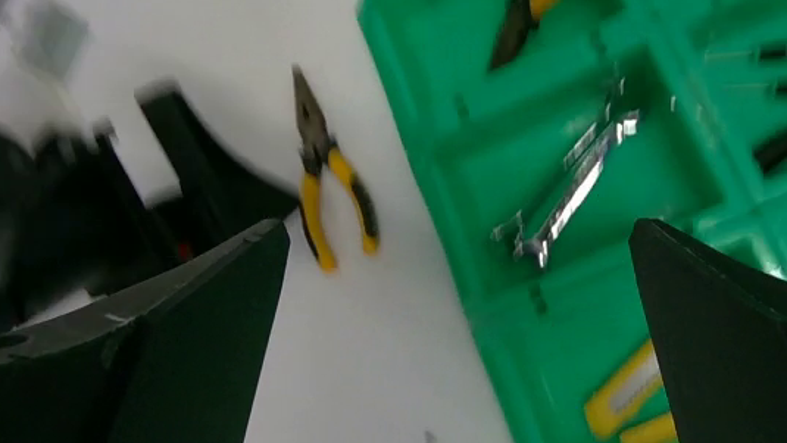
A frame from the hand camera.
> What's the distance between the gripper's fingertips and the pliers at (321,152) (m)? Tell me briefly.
0.311 m, roughly.
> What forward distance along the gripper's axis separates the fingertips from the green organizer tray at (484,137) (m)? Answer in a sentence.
I'd say 0.180 m.
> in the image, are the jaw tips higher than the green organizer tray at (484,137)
No.
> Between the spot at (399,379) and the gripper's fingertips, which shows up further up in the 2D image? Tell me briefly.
In the 2D image, the gripper's fingertips appear further up.
